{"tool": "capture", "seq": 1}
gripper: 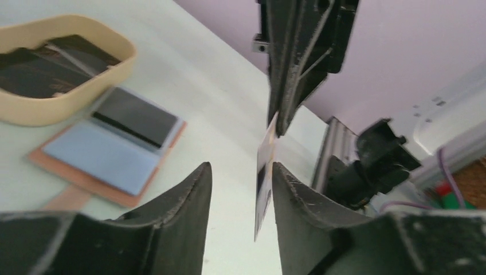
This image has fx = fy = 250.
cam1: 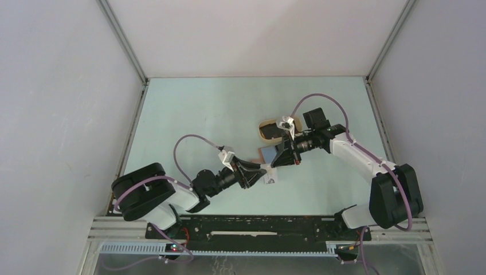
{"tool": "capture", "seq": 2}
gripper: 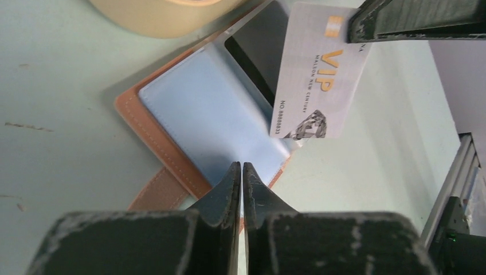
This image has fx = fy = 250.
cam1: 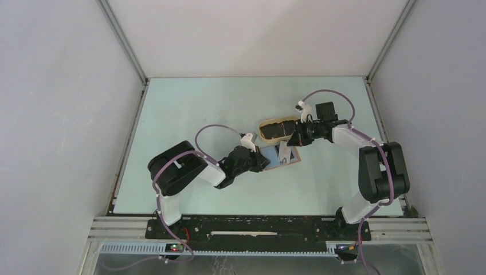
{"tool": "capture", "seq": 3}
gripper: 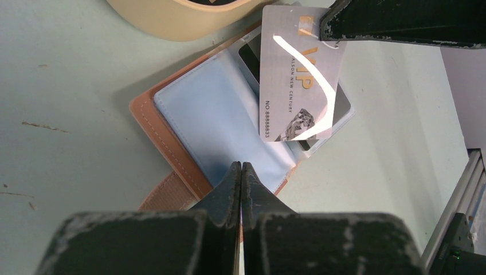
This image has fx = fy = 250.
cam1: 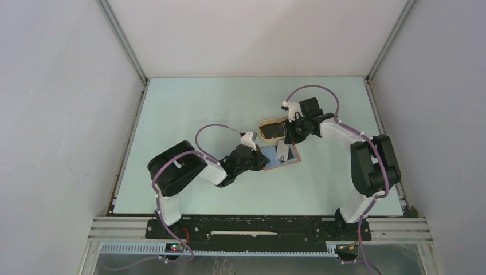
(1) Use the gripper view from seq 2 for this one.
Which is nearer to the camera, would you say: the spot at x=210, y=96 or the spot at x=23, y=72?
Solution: The spot at x=23, y=72 is closer.
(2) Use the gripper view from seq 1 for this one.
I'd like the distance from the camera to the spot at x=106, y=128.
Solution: About 27.6 cm from the camera.
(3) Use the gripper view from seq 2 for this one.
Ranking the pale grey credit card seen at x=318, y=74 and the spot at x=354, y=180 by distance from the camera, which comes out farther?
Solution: The spot at x=354, y=180 is farther.
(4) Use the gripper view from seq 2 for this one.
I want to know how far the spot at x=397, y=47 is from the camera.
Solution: Its depth is about 35.5 cm.
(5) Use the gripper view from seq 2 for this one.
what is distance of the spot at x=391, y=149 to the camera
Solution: I'd say 29.9 cm.
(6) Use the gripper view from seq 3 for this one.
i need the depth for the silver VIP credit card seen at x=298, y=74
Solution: The depth is 15.7 cm.
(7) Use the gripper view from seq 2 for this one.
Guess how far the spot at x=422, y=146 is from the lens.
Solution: 36.0 cm or so.
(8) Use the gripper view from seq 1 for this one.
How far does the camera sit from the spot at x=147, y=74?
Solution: About 39.8 cm.
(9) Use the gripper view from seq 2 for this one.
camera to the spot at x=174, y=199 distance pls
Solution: Roughly 13.4 cm from the viewpoint.
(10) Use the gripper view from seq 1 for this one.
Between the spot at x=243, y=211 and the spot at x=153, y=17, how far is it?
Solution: Roughly 47.3 cm.
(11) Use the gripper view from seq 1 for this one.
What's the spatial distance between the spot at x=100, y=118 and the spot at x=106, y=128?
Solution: approx 1.4 cm
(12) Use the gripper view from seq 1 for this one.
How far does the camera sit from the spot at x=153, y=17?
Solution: Close to 54.1 cm.
